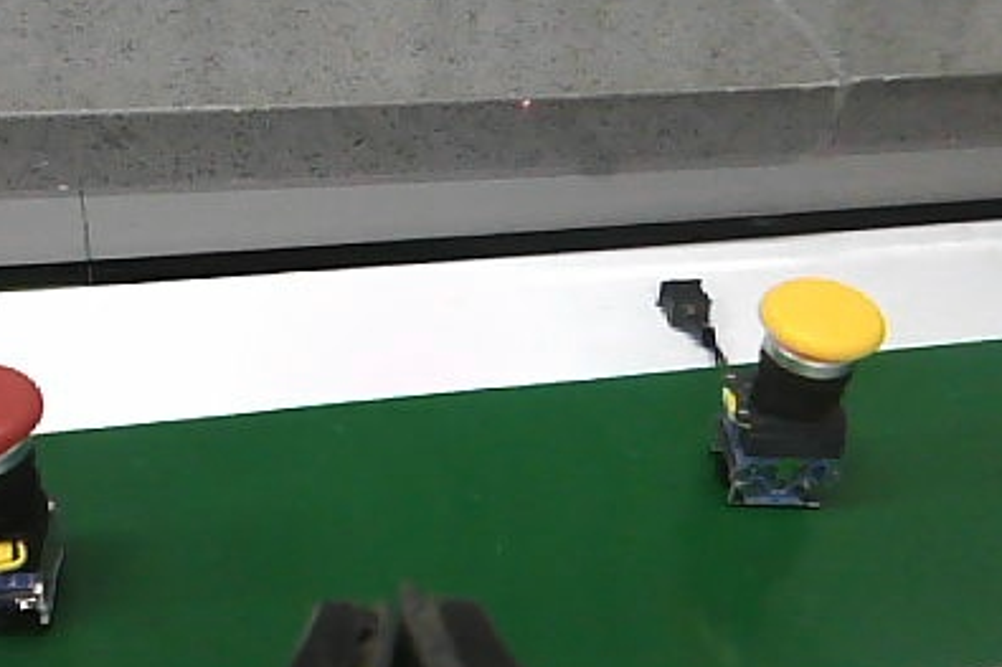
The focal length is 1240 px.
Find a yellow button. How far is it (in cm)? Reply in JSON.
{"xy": [825, 320], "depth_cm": 39.0}
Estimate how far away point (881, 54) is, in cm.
63.7
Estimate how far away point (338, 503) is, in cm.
41.8
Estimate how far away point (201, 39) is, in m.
0.609
